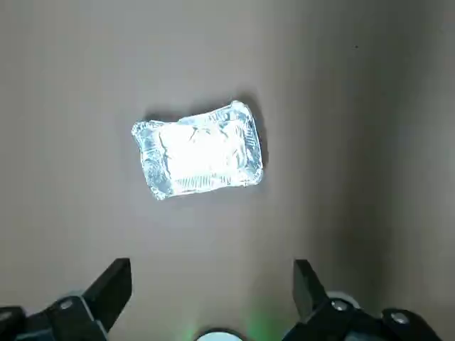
* **Euclidean distance to the pan seen at (197,150) from fingertips (meters):** 0.403
